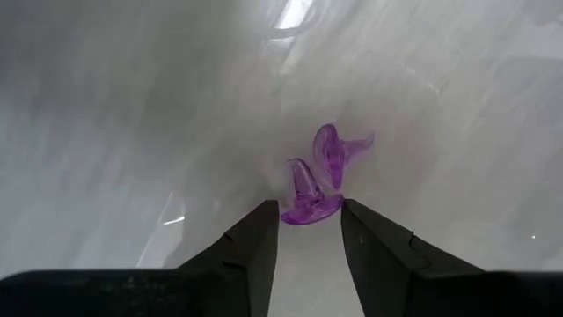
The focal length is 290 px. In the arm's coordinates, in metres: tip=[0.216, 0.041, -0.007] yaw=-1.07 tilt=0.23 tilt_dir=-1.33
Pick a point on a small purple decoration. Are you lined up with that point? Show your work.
Small purple decoration: at (315, 206)
Spot straight below the gripper: (306, 205)
Error right in the image ≈ 0.003 m
Error up in the image ≈ -0.001 m
Image right, in the arm's axes = (cos(yaw), sin(yaw)) = (cos(-1.07), sin(-1.07)) = (0.480, -0.877)
Image up, in the arm's axes = (-sin(yaw), cos(yaw)) = (0.877, 0.480)
Move = error right × image right + error up × image up = 0.003 × (0.480, -0.877) + (-0.001) × (0.877, 0.480) = (0.001, -0.003) m
New position = tip + move = (0.216, 0.041) + (0.001, -0.003) = (0.217, 0.038) m
Length of the move = √(0.001² + (-0.003)²) = 0.003 m
Lined up (within 0.02 m)? 0.003 < 0.02, so yes
